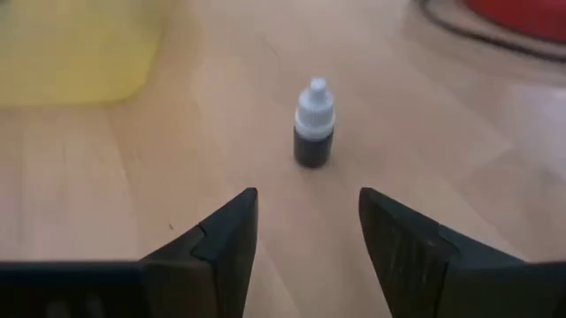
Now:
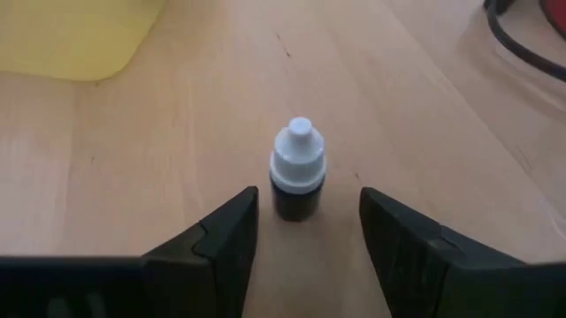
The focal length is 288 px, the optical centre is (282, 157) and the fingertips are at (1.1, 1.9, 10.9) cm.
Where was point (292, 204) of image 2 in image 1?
[311, 150]
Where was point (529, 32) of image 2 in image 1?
[450, 11]
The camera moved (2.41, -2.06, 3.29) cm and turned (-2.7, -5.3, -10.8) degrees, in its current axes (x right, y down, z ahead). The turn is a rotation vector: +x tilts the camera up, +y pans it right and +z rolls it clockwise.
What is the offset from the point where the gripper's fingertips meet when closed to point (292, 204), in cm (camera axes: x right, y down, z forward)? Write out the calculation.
Same point in image 1: (311, 150)
Lens distortion: small
Corrected for the turn = (311, 150) rotated by (2.7, 5.3, 10.8) degrees = (340, 144)
Shift in y = 144 - 204 = -60 px
Pixels from centre = 144 - 157 = -13 px
Depth = (focal length × move down - pixels from centre × move ahead) / shift = (288 × (-2.06) - (-13) × 3.29) / (-60) = (-593.28 - (-42.77)) / (-60) = -550.51 / (-60) = 9.2 cm
Right of the camera = (x - centre x) × depth / focal length = (292 - 282) × 9.2 / 288 = 0.3 cm
Down from the camera = (y - centre y) × depth / focal length = (204 - 157) × 9.2 / 288 = 1.5 cm
From the fingertips = (right, down, depth) - fingertips = (0.3, 1.5, 9.2) - (1.1, 1.9, 10.9) = (-0.8, -0.4, -1.7) cm
Between the fingers? yes
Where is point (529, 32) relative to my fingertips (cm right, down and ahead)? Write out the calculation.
Same point in image 1: (450, 11)
Lens distortion: small
Corrected for the turn = (450, 11) rotated by (2.7, 5.3, 10.8) degrees = (521, 23)
Shift in y = 23 - 32 = -9 px, too small to triangulate
Estimated depth ≈ 16.4 cm
Right of the camera ≈ 14.3 cm
Down from the camera ≈ -7.2 cm
From the fingertips = (right, down, depth) - fingertips = (14.3, -7.2, 16.4) - (1.1, 1.9, 10.9) = (13.2, -9.1, 5.5) cm
Between the fingers? no
